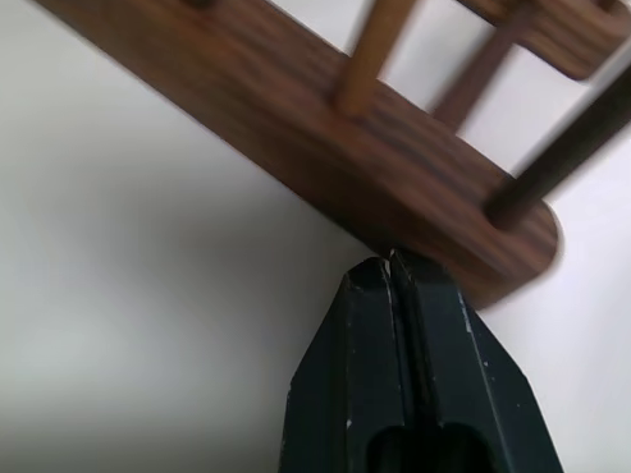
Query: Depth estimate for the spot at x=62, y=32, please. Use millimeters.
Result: approximately 120 millimeters
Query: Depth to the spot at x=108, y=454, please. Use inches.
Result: approximately 3.3 inches
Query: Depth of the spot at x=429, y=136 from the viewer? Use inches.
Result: approximately 3.8 inches
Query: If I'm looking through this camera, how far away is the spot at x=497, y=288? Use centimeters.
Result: approximately 9.4 centimeters
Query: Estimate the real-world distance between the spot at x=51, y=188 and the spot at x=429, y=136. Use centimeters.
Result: approximately 7.6 centimeters
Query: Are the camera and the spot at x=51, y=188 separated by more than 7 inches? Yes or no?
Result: no
